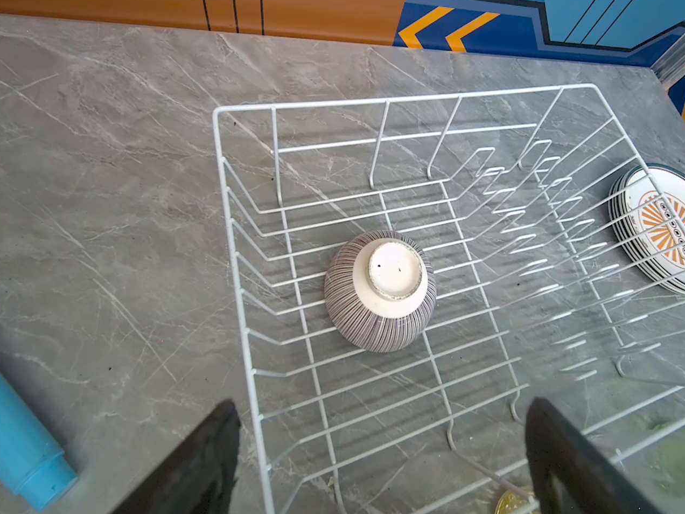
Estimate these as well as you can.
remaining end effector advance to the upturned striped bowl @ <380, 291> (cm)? 18.4
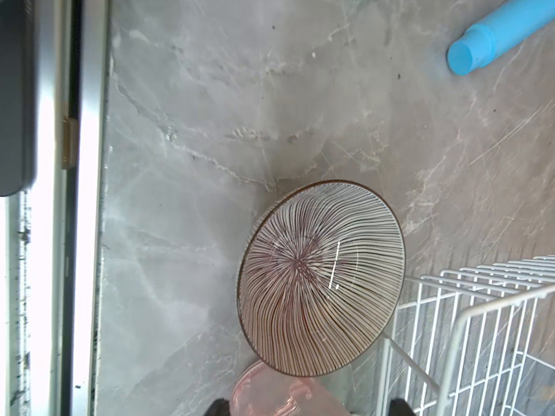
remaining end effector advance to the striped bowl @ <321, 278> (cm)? 13.5
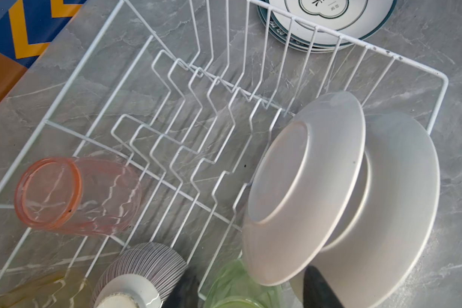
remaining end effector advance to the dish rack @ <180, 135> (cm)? 25.7
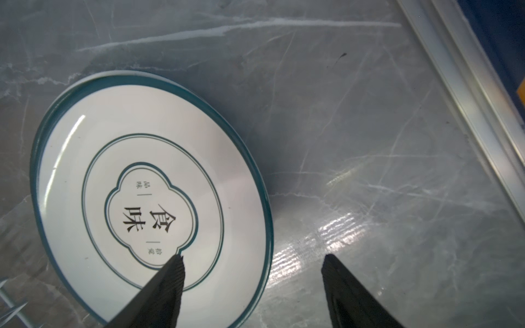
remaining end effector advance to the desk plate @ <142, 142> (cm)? 5.7
